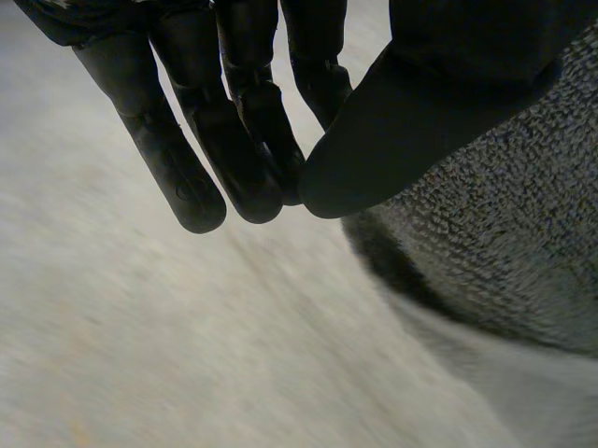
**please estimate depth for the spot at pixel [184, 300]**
About 0.630 meters from the camera.

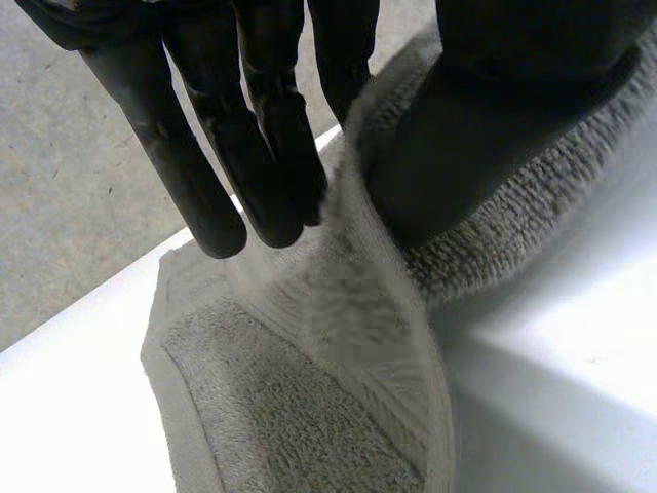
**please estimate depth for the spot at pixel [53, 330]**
About 0.506 meters from the camera.

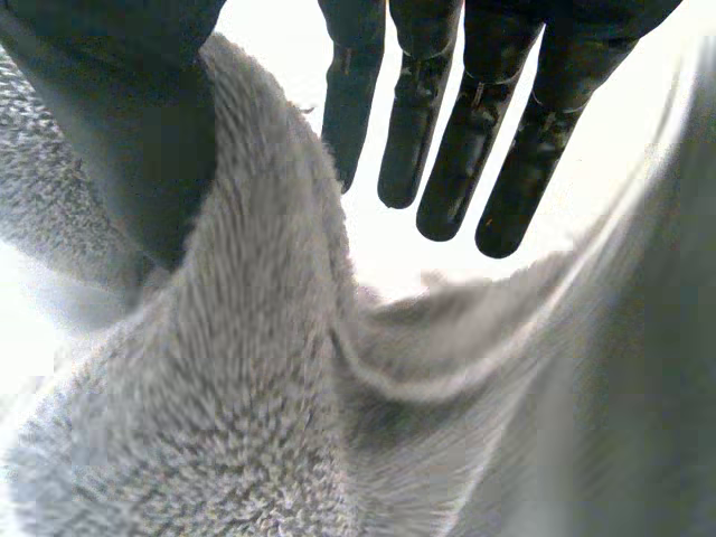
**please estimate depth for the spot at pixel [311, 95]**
About 0.666 meters from the camera.

